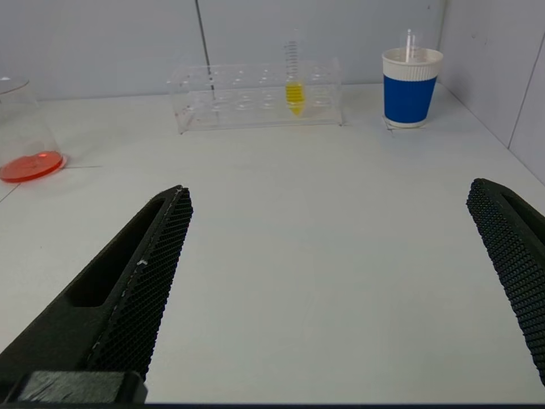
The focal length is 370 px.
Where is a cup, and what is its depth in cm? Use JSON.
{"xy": [410, 70], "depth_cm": 45.6}
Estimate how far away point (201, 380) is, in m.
0.232
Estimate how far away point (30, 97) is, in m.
0.418
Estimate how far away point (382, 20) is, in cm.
61.4
